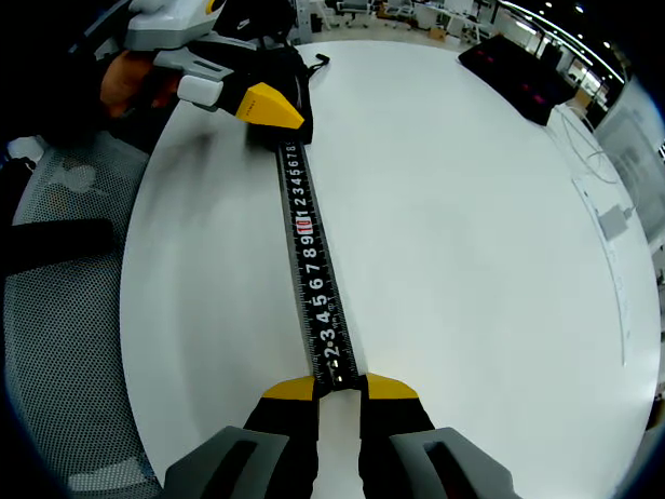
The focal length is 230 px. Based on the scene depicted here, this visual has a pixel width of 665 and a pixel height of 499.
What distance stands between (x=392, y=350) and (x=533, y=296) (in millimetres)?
128

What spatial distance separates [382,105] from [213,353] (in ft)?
0.928

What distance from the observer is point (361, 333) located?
5.16 inches

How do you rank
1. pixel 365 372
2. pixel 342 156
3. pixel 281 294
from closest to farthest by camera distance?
1. pixel 365 372
2. pixel 281 294
3. pixel 342 156

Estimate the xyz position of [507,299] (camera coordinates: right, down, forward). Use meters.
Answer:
(0.130, 0.035, 0.130)

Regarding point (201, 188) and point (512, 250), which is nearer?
point (512, 250)

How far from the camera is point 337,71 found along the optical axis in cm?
25.5

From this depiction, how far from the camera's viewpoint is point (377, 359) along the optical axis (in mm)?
124

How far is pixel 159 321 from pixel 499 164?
13.65 inches

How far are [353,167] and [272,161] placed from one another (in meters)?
0.073

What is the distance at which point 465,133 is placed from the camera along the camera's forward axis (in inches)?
7.76

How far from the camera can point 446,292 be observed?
0.137 m

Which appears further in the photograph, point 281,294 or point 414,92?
point 414,92

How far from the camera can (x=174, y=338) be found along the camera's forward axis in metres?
0.135

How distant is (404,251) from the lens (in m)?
0.150

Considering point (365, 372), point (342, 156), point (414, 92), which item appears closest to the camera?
point (365, 372)

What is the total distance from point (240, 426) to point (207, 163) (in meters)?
0.235

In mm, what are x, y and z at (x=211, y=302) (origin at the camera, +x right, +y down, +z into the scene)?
(-87, 37, 144)

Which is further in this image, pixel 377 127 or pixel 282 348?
pixel 377 127

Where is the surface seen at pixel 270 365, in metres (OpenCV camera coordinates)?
(-0.039, 0.072, 0.126)

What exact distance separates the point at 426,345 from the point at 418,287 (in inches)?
1.48

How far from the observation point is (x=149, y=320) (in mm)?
141

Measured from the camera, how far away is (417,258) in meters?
0.147
